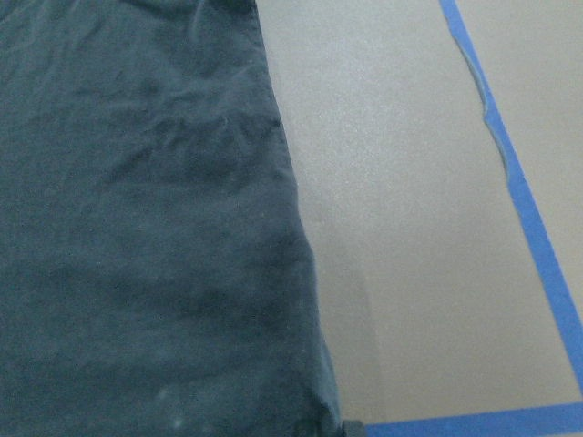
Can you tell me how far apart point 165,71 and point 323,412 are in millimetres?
199

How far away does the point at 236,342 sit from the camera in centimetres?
16.8

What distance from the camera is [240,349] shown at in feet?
0.547

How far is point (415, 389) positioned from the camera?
0.165 m

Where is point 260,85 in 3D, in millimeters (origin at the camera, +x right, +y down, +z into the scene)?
(-17, -73, 233)

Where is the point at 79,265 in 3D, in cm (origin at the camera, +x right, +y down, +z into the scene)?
(-9.7, 2.2, 19.1)

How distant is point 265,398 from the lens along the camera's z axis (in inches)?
6.17

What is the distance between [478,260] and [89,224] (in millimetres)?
181

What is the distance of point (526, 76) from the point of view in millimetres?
232

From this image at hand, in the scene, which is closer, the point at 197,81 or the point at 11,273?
the point at 11,273

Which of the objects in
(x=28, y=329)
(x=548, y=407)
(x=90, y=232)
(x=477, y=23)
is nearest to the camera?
(x=548, y=407)

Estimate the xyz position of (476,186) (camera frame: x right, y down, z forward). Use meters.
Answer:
(0.089, -0.015, 0.203)

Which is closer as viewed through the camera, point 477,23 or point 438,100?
point 438,100

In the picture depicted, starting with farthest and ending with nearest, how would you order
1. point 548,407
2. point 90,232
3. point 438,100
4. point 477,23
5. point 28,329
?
point 477,23
point 438,100
point 90,232
point 28,329
point 548,407

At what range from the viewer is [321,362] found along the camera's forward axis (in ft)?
0.525

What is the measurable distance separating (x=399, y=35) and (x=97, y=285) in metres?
0.215

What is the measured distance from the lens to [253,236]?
0.186 meters

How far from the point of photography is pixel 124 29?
0.262m

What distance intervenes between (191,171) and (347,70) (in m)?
0.107

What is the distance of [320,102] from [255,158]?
53mm

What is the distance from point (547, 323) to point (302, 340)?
0.101 metres

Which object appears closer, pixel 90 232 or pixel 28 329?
pixel 28 329

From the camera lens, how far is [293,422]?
0.497ft
